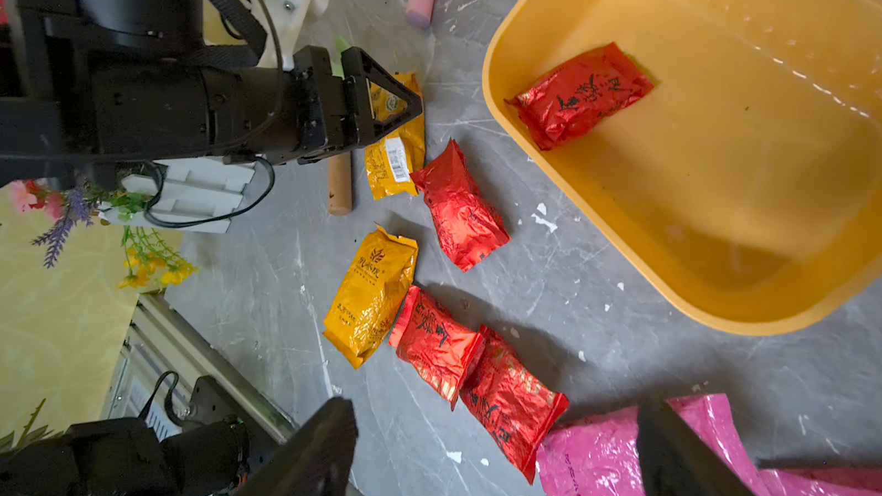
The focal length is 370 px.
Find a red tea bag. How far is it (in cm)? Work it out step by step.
Position in the image: (597, 82)
Edges: (561, 64), (598, 121)
Apparent span = √((598 - 561)² + (121 - 64)²) = 68 px
True span ≈ 4.7 cm
Distance = focal length · true span / apparent span = 370 · 4.7 / 68 = 25.6 cm
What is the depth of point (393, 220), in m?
0.37
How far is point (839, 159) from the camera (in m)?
0.22
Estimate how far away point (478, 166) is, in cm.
34.0
